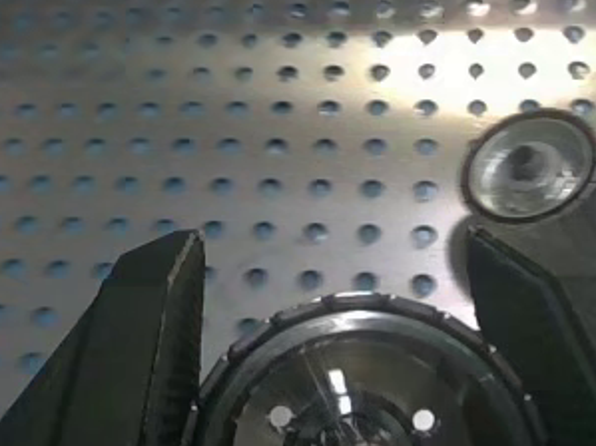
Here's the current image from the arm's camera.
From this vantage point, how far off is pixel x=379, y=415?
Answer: 8.2 centimeters
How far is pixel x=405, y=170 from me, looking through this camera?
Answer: 22.9 centimeters
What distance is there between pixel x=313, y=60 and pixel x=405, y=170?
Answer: 5.2 centimeters
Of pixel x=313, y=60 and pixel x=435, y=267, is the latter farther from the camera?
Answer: no
